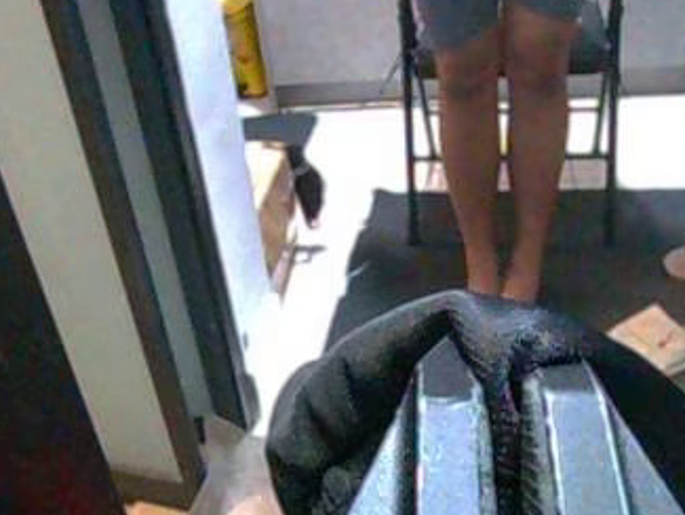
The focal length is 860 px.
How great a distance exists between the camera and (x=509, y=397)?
89 mm

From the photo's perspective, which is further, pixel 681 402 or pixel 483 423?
pixel 681 402

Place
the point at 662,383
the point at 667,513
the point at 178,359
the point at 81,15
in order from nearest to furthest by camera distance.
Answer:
the point at 667,513 < the point at 662,383 < the point at 81,15 < the point at 178,359

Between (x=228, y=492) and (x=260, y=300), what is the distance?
0.954ft

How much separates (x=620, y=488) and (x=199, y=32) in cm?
104.7

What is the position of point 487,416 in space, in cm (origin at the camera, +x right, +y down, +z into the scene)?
(1.5, 1.6, 8.6)

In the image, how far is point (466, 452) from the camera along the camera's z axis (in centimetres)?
7.9

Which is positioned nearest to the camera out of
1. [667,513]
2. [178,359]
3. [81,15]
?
[667,513]

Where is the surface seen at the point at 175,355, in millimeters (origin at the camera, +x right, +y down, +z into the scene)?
(-206, 121, 1082)

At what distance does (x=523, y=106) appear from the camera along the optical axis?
131.4 cm

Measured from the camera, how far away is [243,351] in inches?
47.05

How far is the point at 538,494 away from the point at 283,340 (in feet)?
4.320

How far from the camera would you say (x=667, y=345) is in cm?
121.5

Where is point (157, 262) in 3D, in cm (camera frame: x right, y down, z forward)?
(-21.9, 0.6, 103.2)

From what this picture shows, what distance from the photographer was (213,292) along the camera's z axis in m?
1.109

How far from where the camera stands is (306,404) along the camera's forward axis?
135 mm

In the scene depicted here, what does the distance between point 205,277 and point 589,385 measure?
1.026 m

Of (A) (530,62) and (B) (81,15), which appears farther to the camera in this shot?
(A) (530,62)

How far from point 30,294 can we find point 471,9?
40.88 inches

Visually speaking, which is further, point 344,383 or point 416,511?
point 344,383

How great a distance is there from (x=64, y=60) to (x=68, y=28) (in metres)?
0.032

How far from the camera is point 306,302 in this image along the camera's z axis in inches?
57.85

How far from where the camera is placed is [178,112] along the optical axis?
1014mm
